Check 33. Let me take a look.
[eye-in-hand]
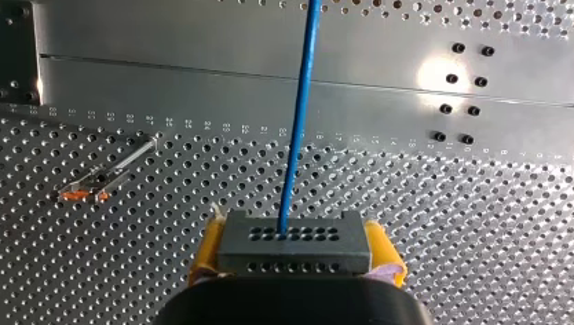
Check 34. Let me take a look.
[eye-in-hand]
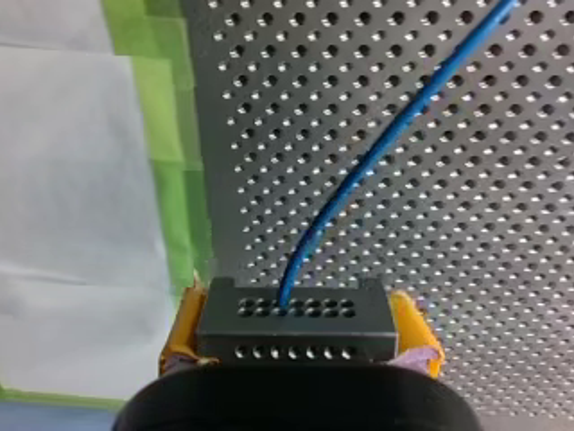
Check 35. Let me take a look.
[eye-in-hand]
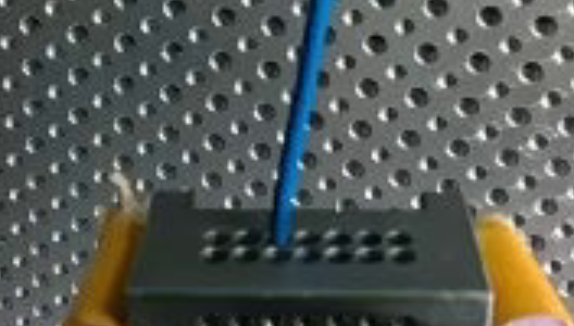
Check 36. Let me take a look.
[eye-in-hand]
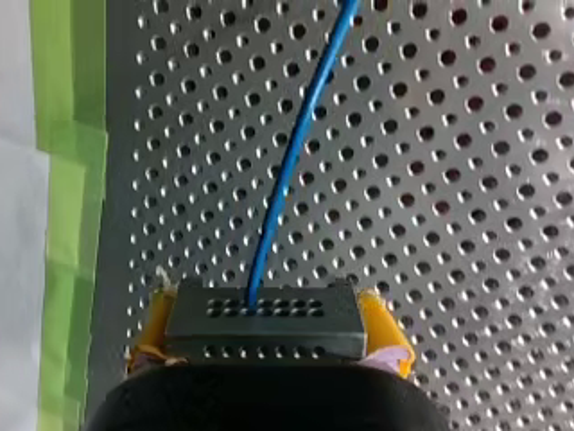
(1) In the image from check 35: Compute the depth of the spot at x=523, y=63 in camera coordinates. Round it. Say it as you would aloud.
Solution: thirty-seven centimetres
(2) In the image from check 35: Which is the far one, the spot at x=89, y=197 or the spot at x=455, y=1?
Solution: the spot at x=89, y=197
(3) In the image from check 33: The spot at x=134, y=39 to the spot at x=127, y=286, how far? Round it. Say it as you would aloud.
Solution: twenty-eight centimetres
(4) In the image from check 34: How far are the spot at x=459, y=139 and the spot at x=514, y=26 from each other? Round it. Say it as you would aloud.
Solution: eight centimetres
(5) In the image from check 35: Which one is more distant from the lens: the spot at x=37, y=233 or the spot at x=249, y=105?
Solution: the spot at x=37, y=233
